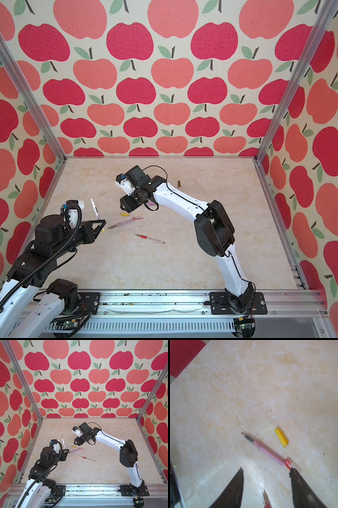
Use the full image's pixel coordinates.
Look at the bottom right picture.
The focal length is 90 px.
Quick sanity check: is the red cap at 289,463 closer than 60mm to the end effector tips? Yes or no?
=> no
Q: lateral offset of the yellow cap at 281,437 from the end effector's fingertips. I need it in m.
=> 0.035m right
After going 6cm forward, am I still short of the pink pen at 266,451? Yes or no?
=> yes
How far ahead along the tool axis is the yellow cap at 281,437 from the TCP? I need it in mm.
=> 106mm
